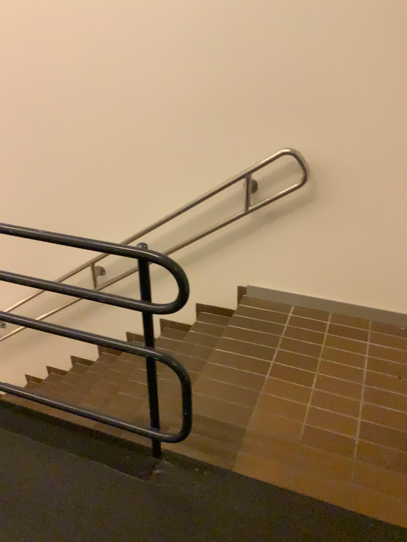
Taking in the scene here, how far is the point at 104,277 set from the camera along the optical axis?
2.86 m

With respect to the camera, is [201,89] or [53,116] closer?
[201,89]

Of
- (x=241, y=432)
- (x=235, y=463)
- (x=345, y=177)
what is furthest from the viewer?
(x=345, y=177)

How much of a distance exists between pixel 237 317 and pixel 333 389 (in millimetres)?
711

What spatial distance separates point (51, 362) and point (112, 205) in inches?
65.7

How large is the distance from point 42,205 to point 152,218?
31.0 inches

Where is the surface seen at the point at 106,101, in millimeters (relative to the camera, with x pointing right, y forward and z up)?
(-519, 2410, 879)

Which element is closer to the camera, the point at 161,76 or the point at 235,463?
the point at 235,463

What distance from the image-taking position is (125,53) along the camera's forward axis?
7.40ft

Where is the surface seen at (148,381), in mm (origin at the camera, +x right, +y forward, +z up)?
(-194, 1601, -415)

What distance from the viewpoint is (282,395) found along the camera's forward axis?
197 centimetres

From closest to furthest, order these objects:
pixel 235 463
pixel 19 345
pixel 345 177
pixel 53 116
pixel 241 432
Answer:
pixel 235 463 < pixel 241 432 < pixel 345 177 < pixel 53 116 < pixel 19 345

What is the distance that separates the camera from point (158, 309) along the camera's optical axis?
1.32 metres

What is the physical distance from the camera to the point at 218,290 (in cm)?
273

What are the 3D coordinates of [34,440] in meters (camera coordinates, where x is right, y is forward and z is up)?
(-0.66, 1.76, -0.69)

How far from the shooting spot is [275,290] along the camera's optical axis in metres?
2.61

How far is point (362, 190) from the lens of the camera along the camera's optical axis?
2135 millimetres

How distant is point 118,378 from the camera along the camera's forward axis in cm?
289

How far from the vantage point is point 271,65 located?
2023 mm

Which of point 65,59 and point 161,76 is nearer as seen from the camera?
point 161,76

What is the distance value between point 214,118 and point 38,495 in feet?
5.88

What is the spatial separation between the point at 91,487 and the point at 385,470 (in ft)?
3.49

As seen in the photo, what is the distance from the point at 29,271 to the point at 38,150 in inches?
35.7
